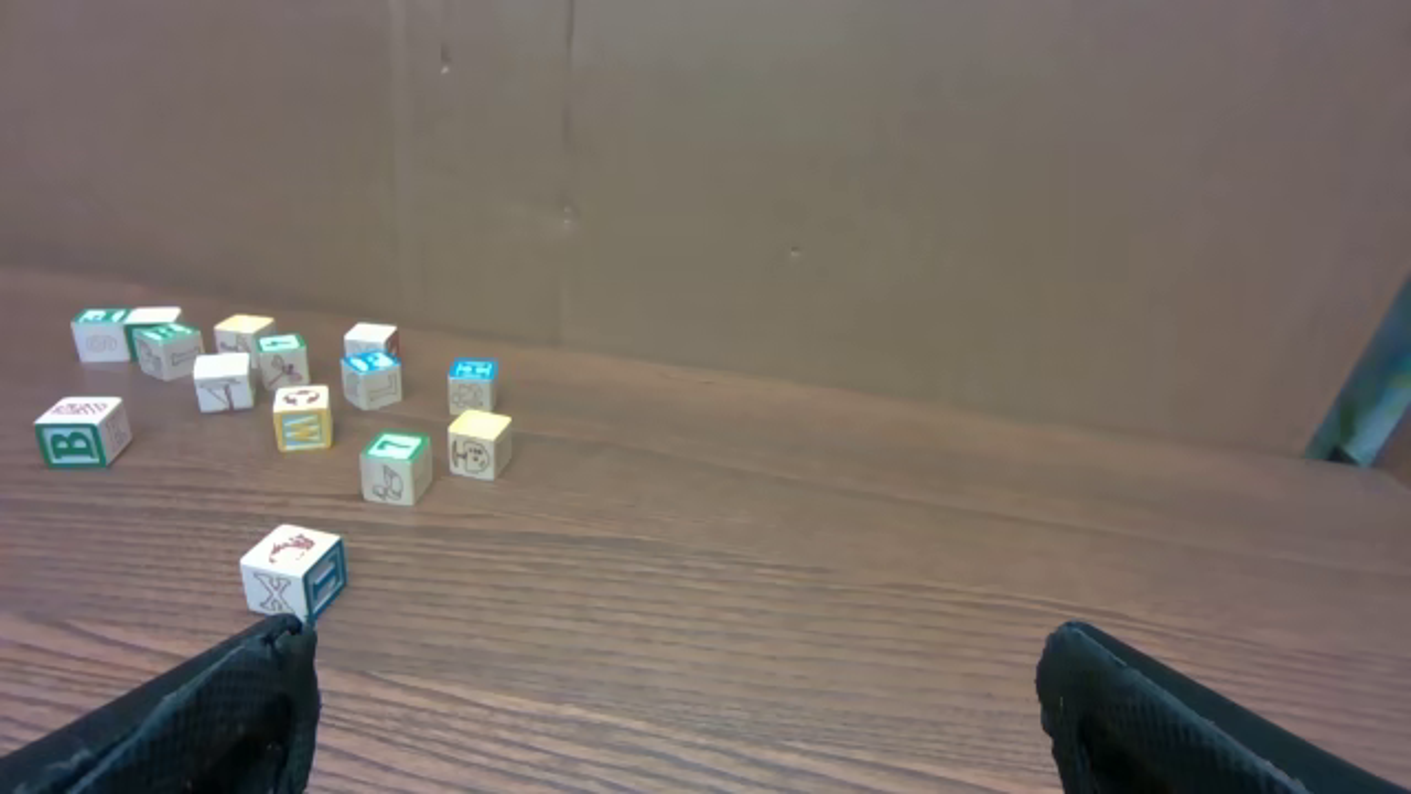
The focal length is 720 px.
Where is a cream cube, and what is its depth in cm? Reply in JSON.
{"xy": [393, 462], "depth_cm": 40.1}
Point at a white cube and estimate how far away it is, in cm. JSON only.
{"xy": [223, 367], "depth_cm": 47.2}
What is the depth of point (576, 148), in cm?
57.7
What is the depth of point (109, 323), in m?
0.513
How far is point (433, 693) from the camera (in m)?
0.302
